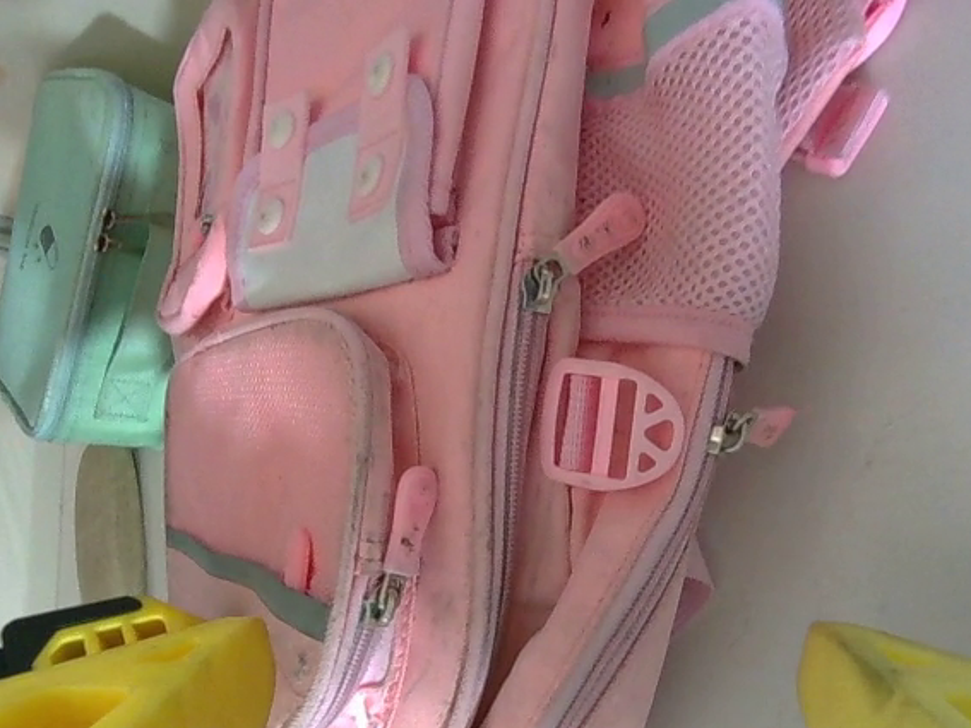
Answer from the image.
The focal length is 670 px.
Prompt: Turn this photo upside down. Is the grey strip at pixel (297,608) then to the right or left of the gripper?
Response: right

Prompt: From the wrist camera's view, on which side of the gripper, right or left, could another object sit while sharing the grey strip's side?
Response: left

